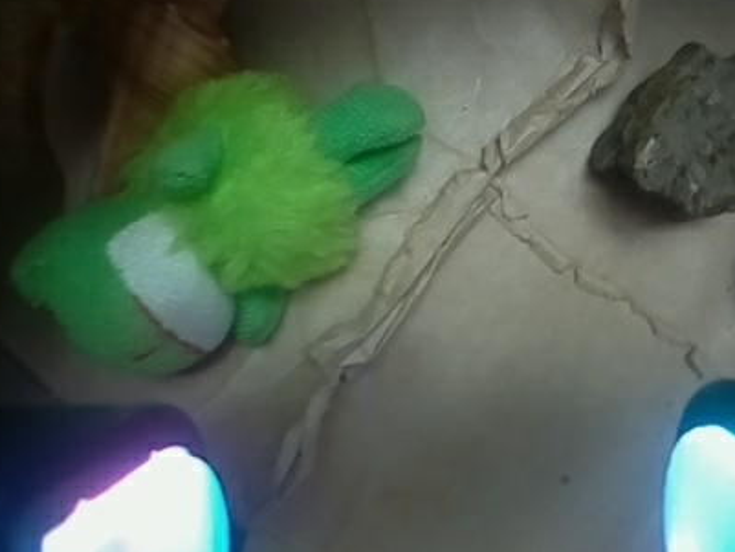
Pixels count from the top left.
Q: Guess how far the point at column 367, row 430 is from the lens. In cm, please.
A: 14.2 cm
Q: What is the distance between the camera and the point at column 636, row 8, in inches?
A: 4.8 in
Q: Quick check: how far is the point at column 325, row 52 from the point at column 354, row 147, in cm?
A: 3.2 cm
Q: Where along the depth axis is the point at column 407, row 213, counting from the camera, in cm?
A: 13.3 cm
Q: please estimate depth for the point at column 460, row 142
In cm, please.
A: 13.1 cm
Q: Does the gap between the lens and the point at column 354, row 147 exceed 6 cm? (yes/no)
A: yes
